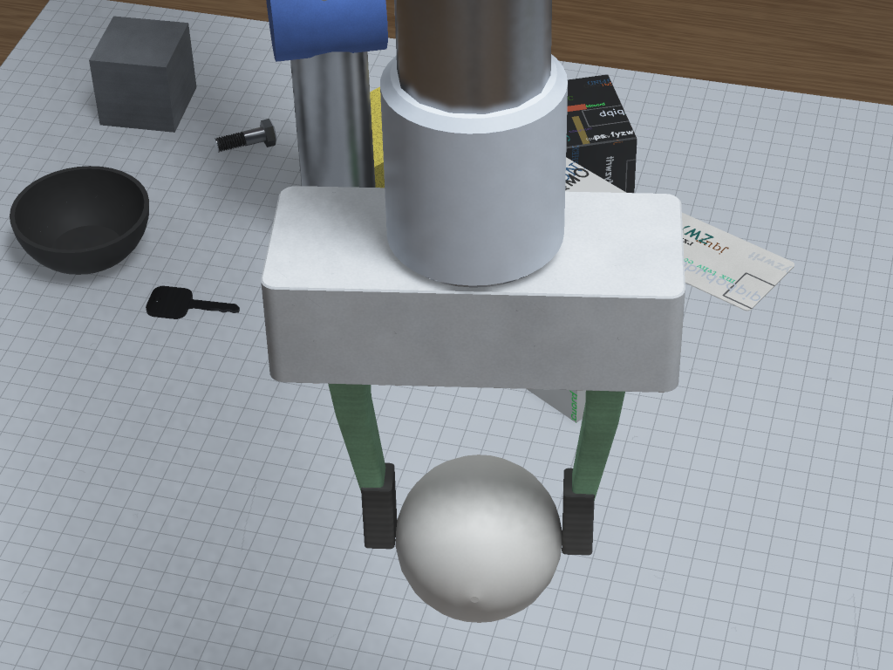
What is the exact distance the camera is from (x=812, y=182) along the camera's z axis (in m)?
1.282

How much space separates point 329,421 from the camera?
1.133m

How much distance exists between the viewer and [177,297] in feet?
3.965

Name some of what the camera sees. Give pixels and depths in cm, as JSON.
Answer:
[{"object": "bowl", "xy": [80, 218], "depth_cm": 126.0}, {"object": "bolt", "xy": [248, 137], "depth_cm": 131.2}]

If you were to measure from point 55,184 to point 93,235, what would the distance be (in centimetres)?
3.9

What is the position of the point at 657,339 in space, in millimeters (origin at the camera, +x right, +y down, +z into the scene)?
(62, 1, 599)

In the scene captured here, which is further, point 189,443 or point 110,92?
point 110,92

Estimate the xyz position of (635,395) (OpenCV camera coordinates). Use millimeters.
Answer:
(106, 34, 1143)

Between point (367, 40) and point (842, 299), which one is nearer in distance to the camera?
point (367, 40)

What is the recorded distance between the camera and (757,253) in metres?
1.231

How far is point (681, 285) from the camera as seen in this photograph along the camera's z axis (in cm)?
59.3

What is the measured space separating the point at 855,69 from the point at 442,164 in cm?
231.6

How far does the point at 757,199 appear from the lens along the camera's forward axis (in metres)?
1.270

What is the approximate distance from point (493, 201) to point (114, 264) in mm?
682

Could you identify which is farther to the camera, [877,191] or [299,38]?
[877,191]

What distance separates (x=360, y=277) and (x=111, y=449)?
0.551 m

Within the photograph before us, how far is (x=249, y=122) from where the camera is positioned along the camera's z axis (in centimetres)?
134.2

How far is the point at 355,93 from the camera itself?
113.3cm
